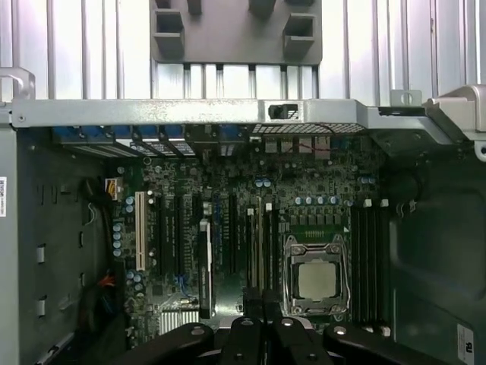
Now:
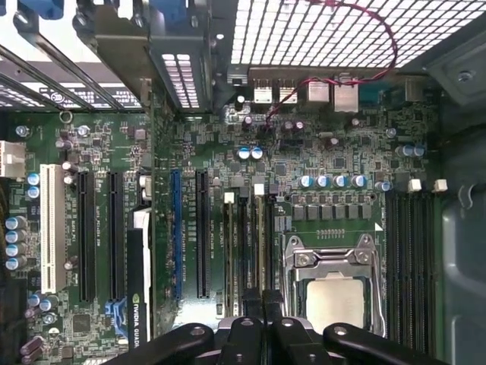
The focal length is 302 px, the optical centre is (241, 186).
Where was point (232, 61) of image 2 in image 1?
[253, 132]
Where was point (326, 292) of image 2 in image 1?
[311, 271]
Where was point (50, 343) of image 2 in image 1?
[138, 302]
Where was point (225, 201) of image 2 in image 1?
[248, 213]
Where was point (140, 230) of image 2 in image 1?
[205, 232]
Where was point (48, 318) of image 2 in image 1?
[137, 287]
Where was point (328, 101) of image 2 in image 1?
[311, 152]
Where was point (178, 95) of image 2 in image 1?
[222, 152]
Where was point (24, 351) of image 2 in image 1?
[126, 305]
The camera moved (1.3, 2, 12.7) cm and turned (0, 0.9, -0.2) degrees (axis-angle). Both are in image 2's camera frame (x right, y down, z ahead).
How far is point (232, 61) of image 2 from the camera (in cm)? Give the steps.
Same point in image 1: (253, 132)
Lens distortion: small
Corrected for the turn = (253, 132) rotated by (0, -0.9, 0.2) degrees = (248, 132)
Disparity in y = 132 - 61 = 71 px
Pixels from centre = 132 - 186 = -54 px
Depth = (focal length · move down - pixels from centre · move ahead) / disparity = (302 · 2 - (-54) · 12.7) / 71 = (604 - (-685.8)) / 71 = 1289.8 / 71 = 18.2 cm
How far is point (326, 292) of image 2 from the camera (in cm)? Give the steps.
Same point in image 1: (311, 271)
Lens distortion: small
Corrected for the turn = (311, 271) rotated by (0, -0.9, 0.2) degrees = (306, 271)
Disparity in y = 271 - 292 = -21 px
Pixels from centre = 271 - 186 = 85 px
Depth = (focal length · move down - pixels from centre · move ahead) / disparity = (302 · 2 - 85 · 12.7) / (-21) = (604 - 1079.5) / (-21) = -475.5 / (-21) = 22.6 cm
